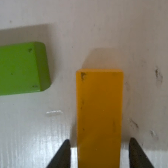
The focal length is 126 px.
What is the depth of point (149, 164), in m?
0.070
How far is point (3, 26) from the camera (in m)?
0.085
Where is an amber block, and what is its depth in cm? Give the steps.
Pixel: (99, 110)
Edges: (76, 129), (121, 129)
Apparent span = 121 − 76 = 45 px
True span ≈ 2.6 cm
Distance = focal length × true span ÷ apparent span = 126 × 2.6 ÷ 45 = 7.3 cm
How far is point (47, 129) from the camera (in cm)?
9.8
